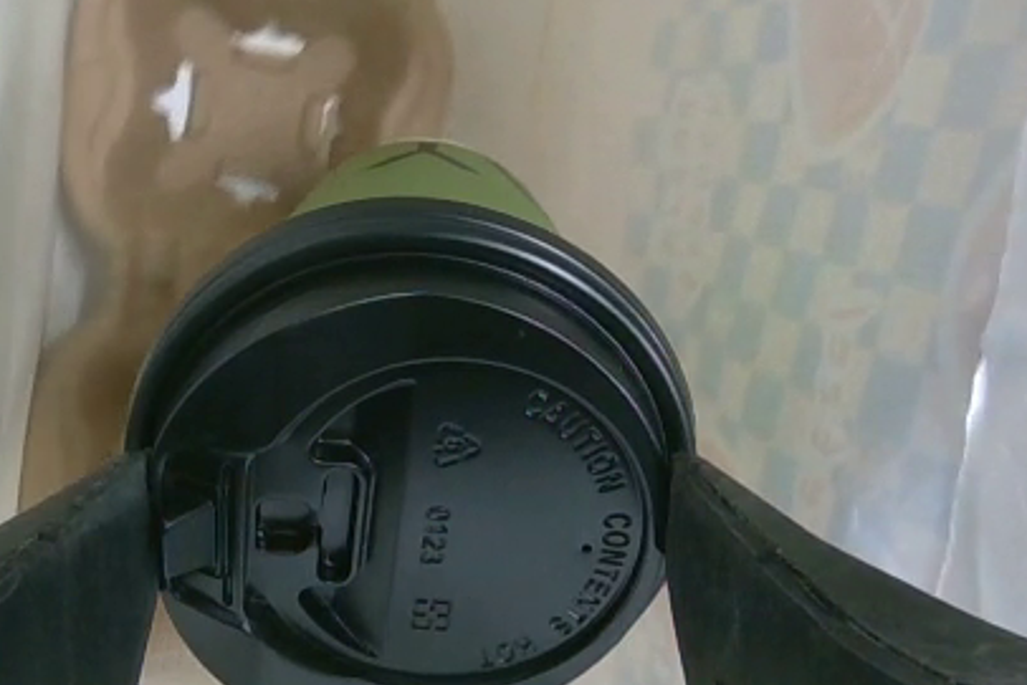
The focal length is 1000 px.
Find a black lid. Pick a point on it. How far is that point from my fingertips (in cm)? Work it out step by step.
Where the fingertips would meet: at (410, 472), depth ≈ 14.9 cm
Black lid: at (413, 418), depth ≈ 13.5 cm
Forward = object depth - fingertip depth = 13.5 - 14.9 = -1.4 cm
Right of the fingertips ≈ 0.1 cm
Down from the fingertips ≈ -0.9 cm
Total distance = √(forward² + right² + down²) = √((-1.4)² + 0.1² + (-0.9)²) = 1.7 cm
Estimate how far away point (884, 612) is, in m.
0.085
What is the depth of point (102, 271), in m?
0.257
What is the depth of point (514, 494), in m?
0.140
